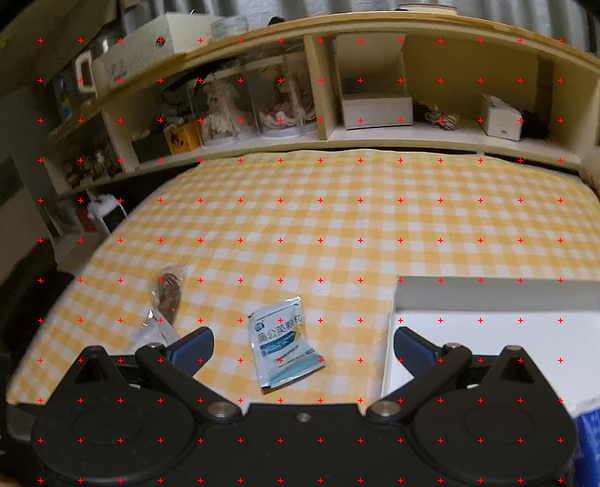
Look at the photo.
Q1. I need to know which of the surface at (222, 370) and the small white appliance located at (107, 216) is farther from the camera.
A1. From the camera's viewpoint, the farther of the surface at (222, 370) and the small white appliance located at (107, 216) is the small white appliance located at (107, 216).

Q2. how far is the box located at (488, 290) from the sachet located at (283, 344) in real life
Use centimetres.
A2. Going straight from the sachet located at (283, 344) to the box located at (488, 290) covers 22.5 centimetres.

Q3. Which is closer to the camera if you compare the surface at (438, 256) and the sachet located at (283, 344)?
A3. In the comparison between the surface at (438, 256) and the sachet located at (283, 344), the closer to the camera is the sachet located at (283, 344).

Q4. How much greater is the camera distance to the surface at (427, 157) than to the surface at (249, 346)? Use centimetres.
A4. Along the depth axis, the surface at (427, 157) lies beyond the surface at (249, 346) by 21.1 centimetres.

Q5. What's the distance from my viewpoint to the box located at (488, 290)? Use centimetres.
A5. Seen from the camera, the box located at (488, 290) lies at a depth of 24.8 centimetres.

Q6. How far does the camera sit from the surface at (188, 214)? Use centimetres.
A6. Seen from the camera, the surface at (188, 214) lies at a depth of 49.2 centimetres.

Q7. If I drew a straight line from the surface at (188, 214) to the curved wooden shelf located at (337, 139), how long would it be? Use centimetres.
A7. A straight line from the surface at (188, 214) to the curved wooden shelf located at (337, 139) would be 36.0 centimetres long.

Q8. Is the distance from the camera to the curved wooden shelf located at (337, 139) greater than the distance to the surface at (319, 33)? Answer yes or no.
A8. Yes

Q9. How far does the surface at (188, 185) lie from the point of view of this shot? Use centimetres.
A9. The surface at (188, 185) is at a depth of 58.5 centimetres.

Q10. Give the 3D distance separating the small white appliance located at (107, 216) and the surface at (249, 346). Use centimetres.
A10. The 3D distance between the small white appliance located at (107, 216) and the surface at (249, 346) comes to 72.6 centimetres.

